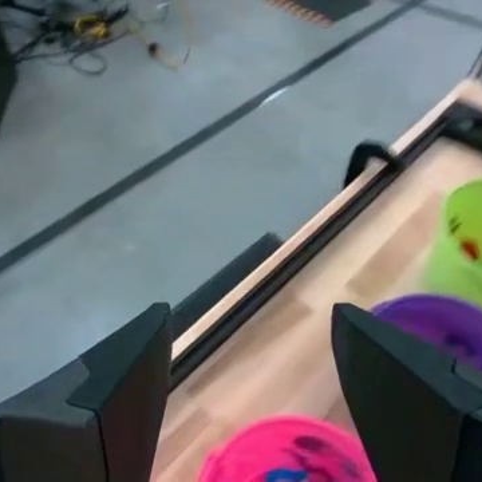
1. Is the pink basket at (288, 449) currently to the right of your hand? True or false?
true
2. Is the purple bucket at (441, 319) offset to the left relative to the end effector? True or false?
false
3. Regarding the picture, is the pink basket at (288, 449) down or up from the purple bucket at (441, 319)?
down
